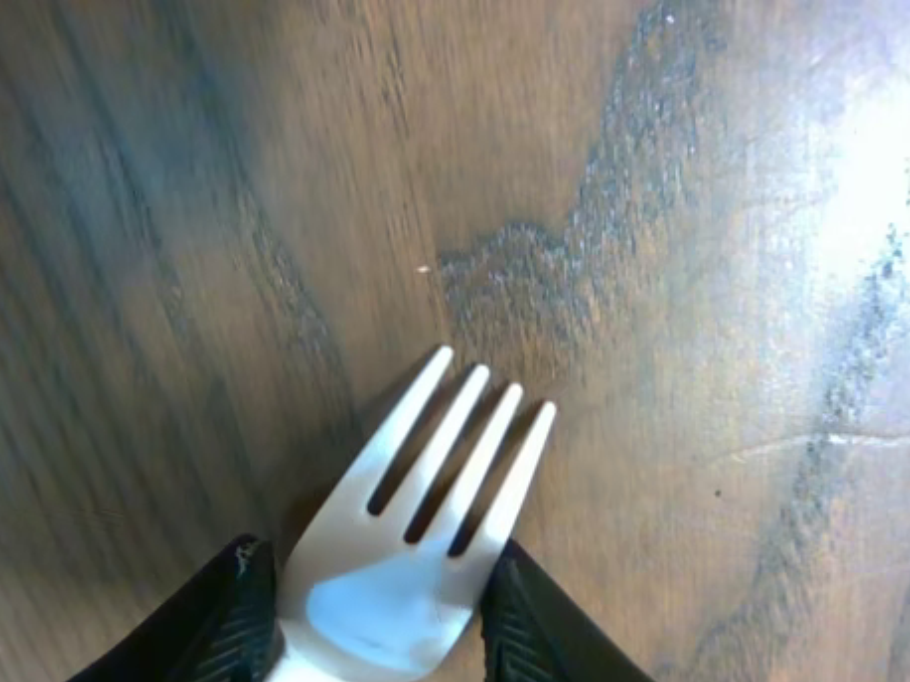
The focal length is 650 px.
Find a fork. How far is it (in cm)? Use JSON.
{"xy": [374, 593], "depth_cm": 9.0}
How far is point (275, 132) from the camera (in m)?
0.078
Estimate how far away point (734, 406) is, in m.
0.081
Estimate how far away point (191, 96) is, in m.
0.078
